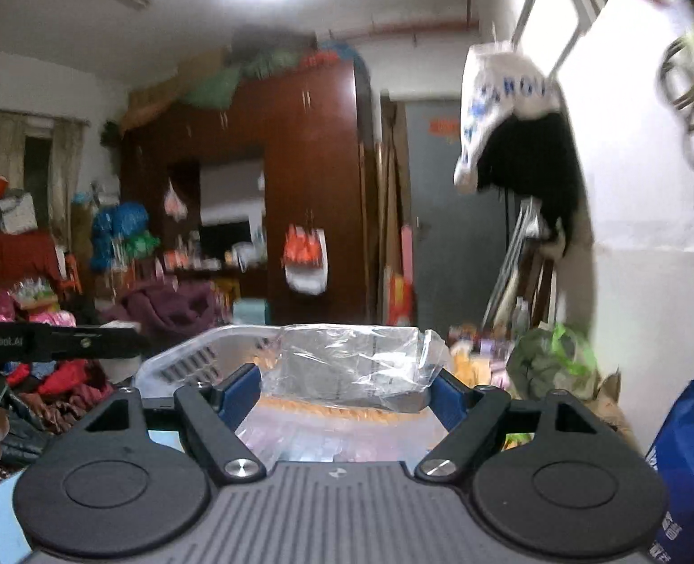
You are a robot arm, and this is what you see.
(1) Quick one: depth of the point at 264,321 in meters? Just the number.
Solution: 2.52
(2) Where in the image do you see the dark-red wardrobe, and how far from the camera (in meters)?
Solution: 310,192, 2.44 m
